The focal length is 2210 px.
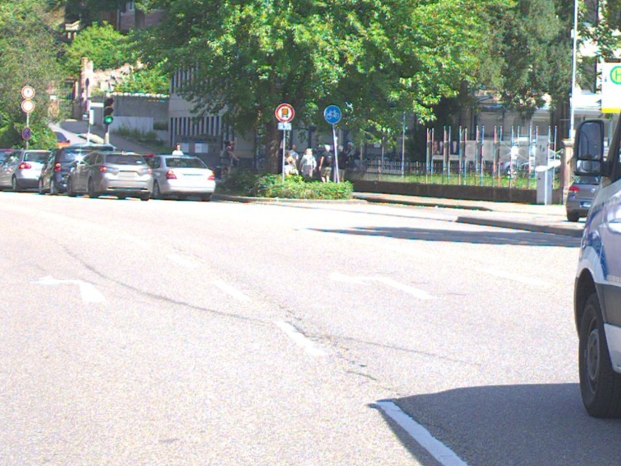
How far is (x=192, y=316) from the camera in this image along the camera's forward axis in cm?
1956

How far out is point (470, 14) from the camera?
237 ft

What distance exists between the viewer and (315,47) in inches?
2797

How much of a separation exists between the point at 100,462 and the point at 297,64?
195ft

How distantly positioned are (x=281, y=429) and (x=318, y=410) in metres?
0.83

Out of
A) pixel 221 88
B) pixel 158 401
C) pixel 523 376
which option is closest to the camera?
pixel 158 401

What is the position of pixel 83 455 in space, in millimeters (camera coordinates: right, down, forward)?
(-1112, 1084, 10969)

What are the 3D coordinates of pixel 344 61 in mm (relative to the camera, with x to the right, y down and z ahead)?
(1073, -5358, 69569)

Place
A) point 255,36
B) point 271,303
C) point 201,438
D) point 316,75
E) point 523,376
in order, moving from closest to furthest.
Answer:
point 201,438 < point 523,376 < point 271,303 < point 255,36 < point 316,75

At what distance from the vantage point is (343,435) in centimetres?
1156

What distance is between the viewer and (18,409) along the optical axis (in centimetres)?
1278

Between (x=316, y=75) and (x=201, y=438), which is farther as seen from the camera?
(x=316, y=75)

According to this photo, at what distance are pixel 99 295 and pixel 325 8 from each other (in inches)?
1962

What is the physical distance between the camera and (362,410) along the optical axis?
41.6 feet

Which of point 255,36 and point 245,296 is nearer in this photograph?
point 245,296

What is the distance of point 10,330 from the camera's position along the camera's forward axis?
1803 centimetres

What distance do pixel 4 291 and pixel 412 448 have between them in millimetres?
12294

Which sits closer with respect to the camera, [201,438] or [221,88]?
[201,438]

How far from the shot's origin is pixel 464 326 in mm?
18490

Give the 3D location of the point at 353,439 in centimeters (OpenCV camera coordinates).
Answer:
(22, 106, 1149)

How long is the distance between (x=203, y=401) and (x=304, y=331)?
4850 mm

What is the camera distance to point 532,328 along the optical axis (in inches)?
718

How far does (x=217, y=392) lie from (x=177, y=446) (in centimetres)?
241
